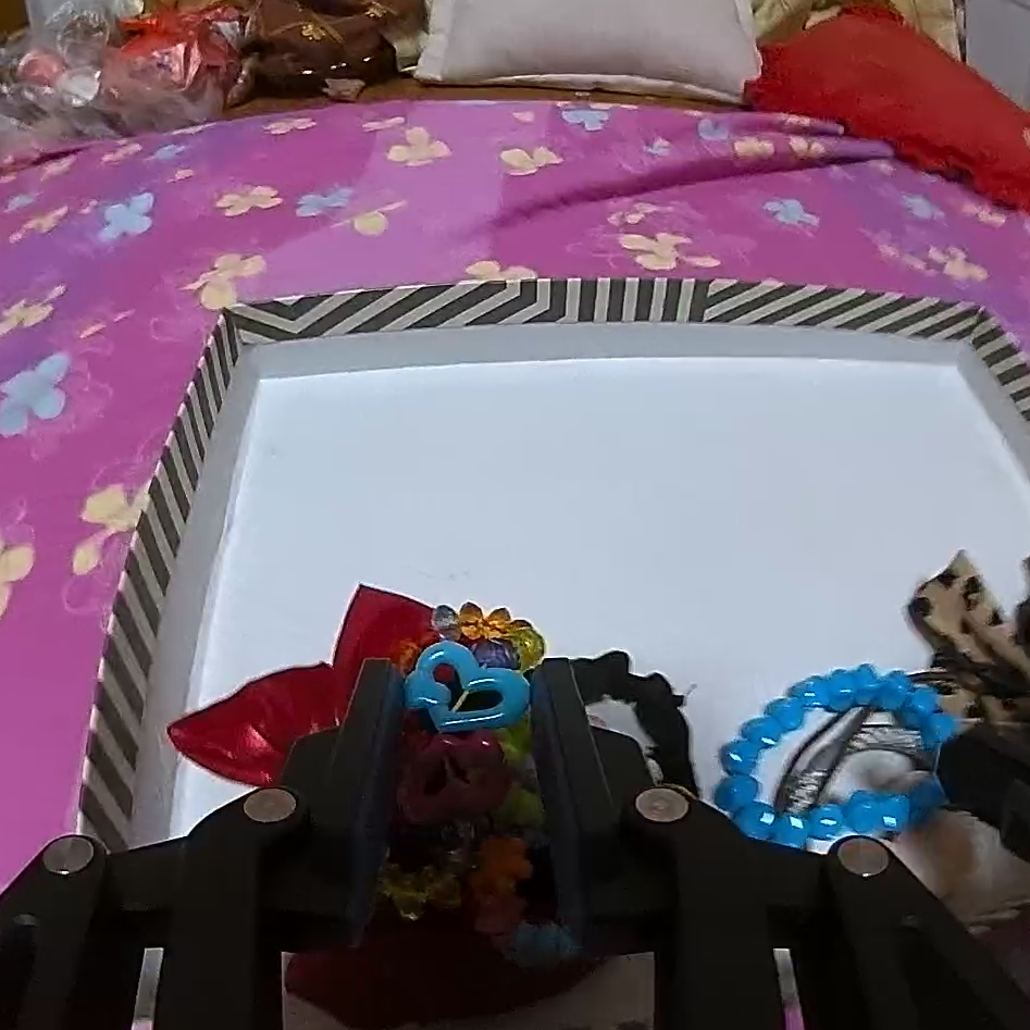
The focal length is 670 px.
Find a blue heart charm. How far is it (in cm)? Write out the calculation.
Pixel: (497, 697)
Endpoints: (447, 733), (481, 664)
Span in pixels = √((481 - 447)² + (733 - 664)²) = 77 px
True span ≈ 1.5 cm
Depth = focal length · true span / span in pixels = 670 · 1.5 / 77 = 13.1 cm
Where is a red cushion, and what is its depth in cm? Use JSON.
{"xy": [871, 74], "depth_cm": 48.2}
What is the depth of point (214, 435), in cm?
20.6
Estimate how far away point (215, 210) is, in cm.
37.1
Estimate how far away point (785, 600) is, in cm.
18.4
